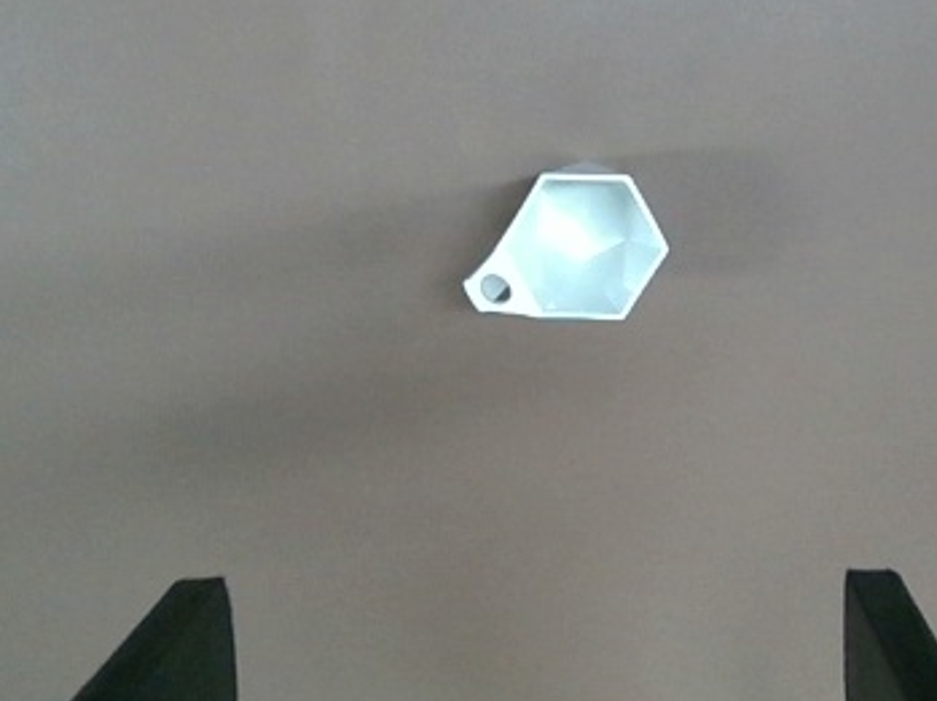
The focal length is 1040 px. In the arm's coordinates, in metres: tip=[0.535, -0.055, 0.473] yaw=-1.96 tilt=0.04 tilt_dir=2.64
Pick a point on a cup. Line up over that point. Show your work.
Cup: at (578, 251)
Where the gripper would land: (585, 199)
Error right in the image: about -0.003 m
Error up in the image: about -0.028 m
Image right, in the arm's axes = (cos(yaw), sin(yaw)) = (cos(-1.96), sin(-1.96)) = (-0.379, -0.925)
Image up, in the arm's axes = (-sin(yaw), cos(yaw)) = (0.925, -0.379)
Move = error right * image right + error up * image up = -0.003 * (-0.379, -0.925) + (-0.028) * (0.925, -0.379) = (-0.025, 0.013) m
New position = tip + move = (0.535, -0.055) + (-0.025, 0.013) = (0.510, -0.042) m
Length of the move = sqrt((-0.025)^2 + 0.013^2) = 0.028 m
Lined up before moving (within 0.02 m)? 0.028 >= 0.02, so no
